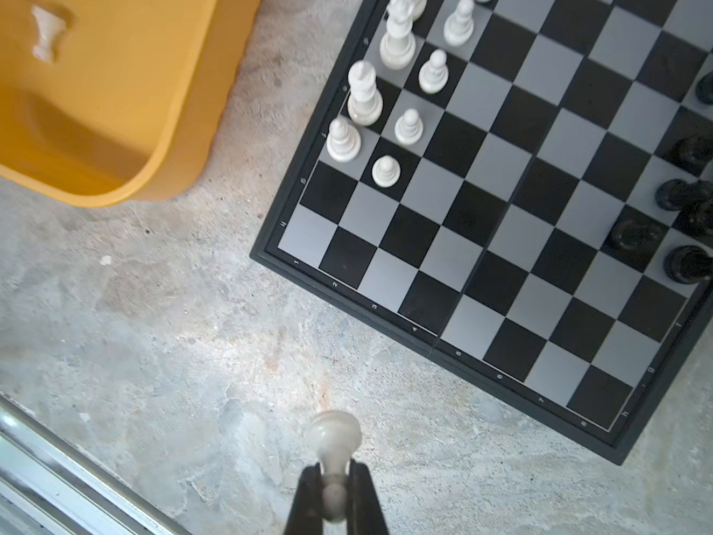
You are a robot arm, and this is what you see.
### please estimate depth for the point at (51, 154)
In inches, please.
Around 9.4 inches.

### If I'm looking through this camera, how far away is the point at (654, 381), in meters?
Around 0.215 meters.

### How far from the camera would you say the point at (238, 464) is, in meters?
Around 0.252 meters.

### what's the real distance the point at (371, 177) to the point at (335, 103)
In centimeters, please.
Around 4.6 centimeters.

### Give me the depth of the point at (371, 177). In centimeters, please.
Around 21.9 centimeters.

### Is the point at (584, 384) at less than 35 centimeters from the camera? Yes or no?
Yes.

